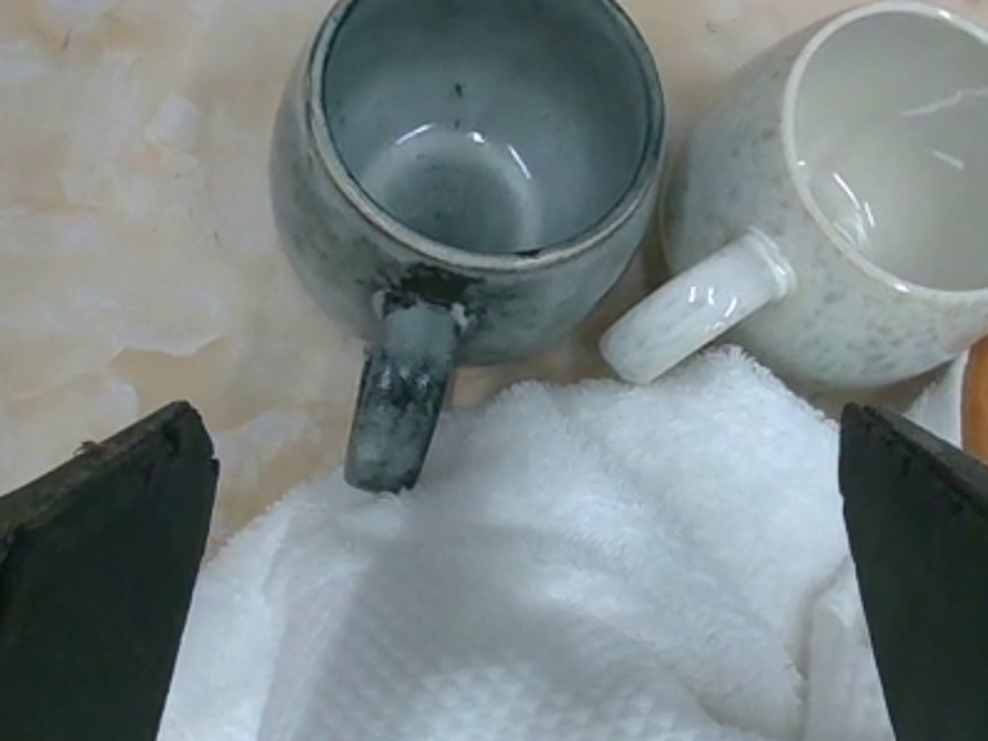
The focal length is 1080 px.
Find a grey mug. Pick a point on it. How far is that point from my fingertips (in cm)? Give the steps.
Where the fingertips would meet: pixel (523, 432), depth ~ 14.9 cm
Grey mug: pixel (472, 116), depth ~ 31.5 cm
Ahead = object depth - fingertip depth = 31.5 - 14.9 = 16.6 cm
Right of the fingertips ~ -1.5 cm
Down from the fingertips ~ -7.1 cm
Straight-line distance = sqrt(ahead**2 + right**2 + down**2) = sqrt(16.6**2 + (-1.5)**2 + (-7.1)**2) = 18.1 cm
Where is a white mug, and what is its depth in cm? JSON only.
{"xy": [869, 190], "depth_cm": 32.4}
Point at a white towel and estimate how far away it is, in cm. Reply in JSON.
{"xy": [525, 689], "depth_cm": 19.1}
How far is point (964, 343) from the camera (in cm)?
26.7
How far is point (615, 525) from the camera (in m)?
0.229
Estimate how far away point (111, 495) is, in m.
0.113
